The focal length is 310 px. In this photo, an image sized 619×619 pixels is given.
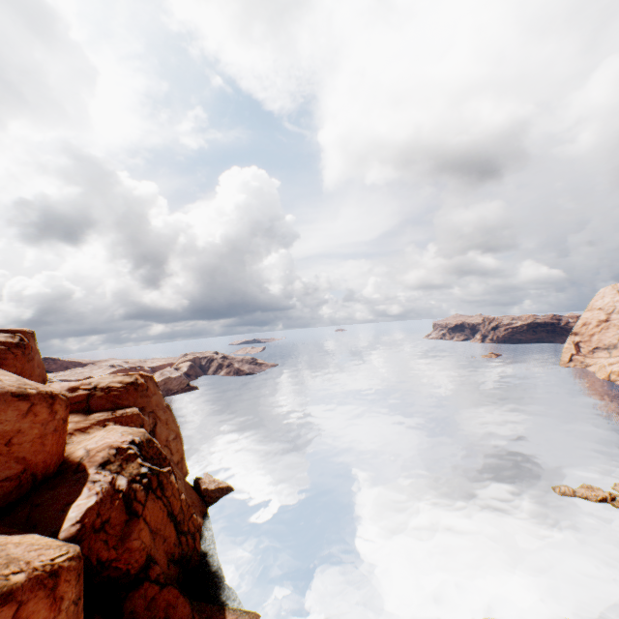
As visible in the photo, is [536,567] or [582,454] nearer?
[536,567]

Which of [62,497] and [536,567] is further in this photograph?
[536,567]

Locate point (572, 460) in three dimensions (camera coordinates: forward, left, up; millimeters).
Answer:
(49125, -41679, -24025)

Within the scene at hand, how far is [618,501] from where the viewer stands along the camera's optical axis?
37.9 metres

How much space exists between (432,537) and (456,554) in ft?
10.3

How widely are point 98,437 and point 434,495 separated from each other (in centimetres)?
4333

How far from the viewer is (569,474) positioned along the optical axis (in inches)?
1797

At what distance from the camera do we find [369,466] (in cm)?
5297

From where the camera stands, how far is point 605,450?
5144cm

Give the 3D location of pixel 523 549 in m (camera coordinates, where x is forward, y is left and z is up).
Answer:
(32.94, -22.80, -25.58)

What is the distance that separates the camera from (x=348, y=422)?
74562mm

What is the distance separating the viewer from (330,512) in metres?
41.9

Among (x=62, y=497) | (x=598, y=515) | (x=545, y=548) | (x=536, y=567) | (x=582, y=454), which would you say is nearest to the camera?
(x=62, y=497)

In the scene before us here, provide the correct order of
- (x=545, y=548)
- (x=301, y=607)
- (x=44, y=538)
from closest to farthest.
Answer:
(x=44, y=538), (x=301, y=607), (x=545, y=548)

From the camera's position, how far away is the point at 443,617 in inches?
1050

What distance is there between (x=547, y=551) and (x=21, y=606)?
44.3 metres

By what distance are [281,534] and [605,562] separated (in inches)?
1331

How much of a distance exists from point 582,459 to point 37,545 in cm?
6794

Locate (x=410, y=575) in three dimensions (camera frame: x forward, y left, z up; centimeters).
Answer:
(3100, -1012, -2669)

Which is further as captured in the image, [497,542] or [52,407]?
[497,542]

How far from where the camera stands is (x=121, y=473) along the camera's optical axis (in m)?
28.8

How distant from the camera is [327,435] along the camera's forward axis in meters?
67.6

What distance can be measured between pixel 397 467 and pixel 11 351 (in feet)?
179
